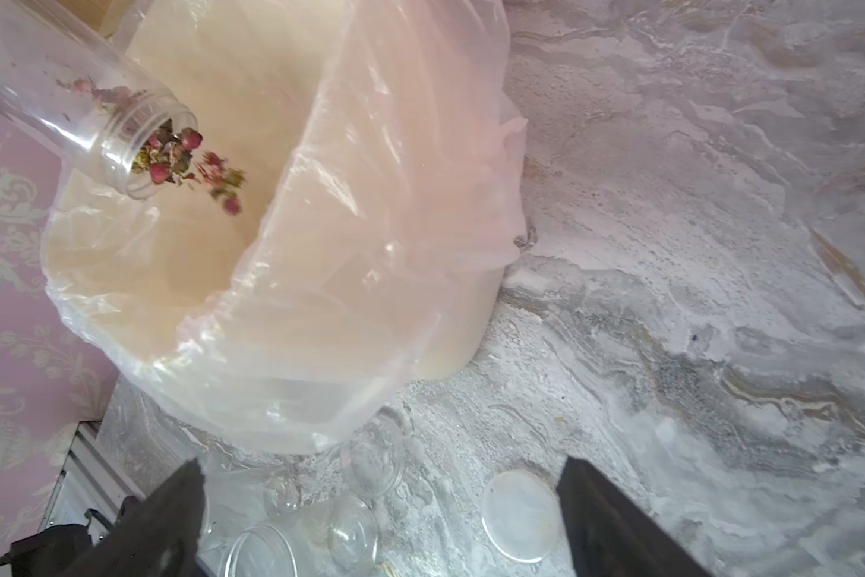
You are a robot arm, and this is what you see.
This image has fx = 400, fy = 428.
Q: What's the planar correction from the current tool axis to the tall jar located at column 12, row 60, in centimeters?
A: left by 17.6 cm, up by 8.1 cm
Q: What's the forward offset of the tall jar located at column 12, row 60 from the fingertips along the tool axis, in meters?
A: about 0.144 m
